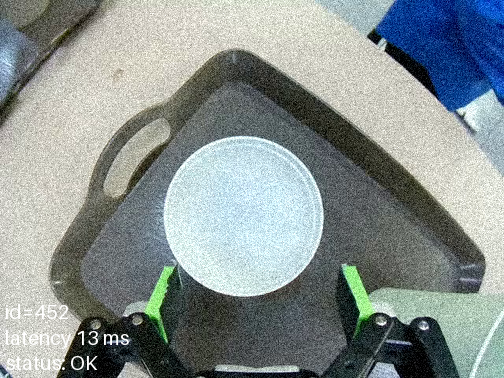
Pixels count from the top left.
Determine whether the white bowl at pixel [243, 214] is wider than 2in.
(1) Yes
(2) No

1

